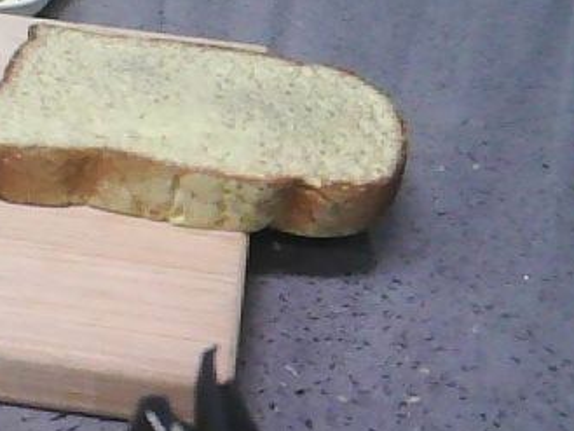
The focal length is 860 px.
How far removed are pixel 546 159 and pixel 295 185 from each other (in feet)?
0.534

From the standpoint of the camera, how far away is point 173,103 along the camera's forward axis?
11.55 inches

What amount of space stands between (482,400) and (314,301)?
56mm

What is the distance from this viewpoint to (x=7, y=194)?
25.2 centimetres

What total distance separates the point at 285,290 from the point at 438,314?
4.6 centimetres

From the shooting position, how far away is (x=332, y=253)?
11.47 inches

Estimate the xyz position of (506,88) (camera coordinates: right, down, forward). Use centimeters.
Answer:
(10.9, -6.4, 45.4)

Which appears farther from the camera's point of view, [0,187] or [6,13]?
[6,13]

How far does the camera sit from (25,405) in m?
0.203

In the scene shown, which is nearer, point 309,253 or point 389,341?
point 389,341

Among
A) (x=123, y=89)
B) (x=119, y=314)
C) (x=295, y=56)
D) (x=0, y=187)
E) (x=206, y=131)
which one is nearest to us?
(x=119, y=314)

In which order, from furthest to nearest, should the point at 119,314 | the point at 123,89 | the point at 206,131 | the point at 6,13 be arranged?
the point at 6,13 > the point at 123,89 > the point at 206,131 > the point at 119,314

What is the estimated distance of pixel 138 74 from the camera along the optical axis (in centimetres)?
31.4

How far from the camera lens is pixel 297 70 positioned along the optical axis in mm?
338

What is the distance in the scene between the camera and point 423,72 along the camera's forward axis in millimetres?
459

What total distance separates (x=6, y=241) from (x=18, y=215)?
0.015m

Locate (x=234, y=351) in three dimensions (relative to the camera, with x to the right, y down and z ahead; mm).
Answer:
(-13, 34, 216)

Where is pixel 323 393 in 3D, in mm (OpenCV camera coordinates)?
(9, 47, 228)

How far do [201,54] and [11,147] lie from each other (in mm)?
111

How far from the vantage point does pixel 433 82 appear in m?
0.448

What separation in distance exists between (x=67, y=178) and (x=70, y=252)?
0.028 metres

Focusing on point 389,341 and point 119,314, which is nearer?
point 119,314

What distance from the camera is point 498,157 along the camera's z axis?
378 mm
